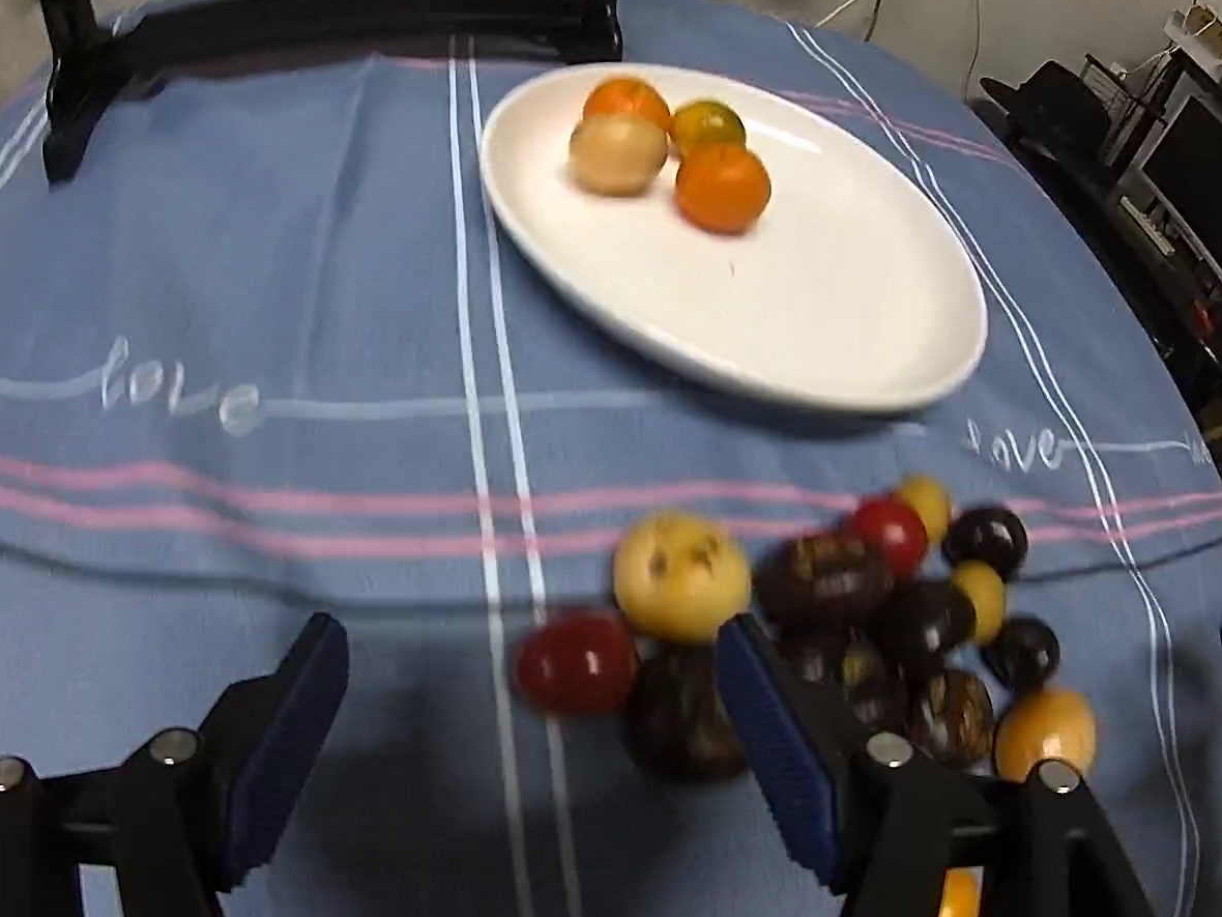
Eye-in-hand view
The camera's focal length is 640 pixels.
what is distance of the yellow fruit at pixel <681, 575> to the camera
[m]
about 0.164 m
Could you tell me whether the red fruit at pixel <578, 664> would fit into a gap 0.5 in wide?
nope
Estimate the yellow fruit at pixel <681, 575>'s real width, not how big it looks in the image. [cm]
about 3.8 cm
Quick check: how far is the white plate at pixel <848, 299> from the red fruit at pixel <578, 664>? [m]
about 0.223 m
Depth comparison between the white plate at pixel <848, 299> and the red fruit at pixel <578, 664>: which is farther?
the white plate
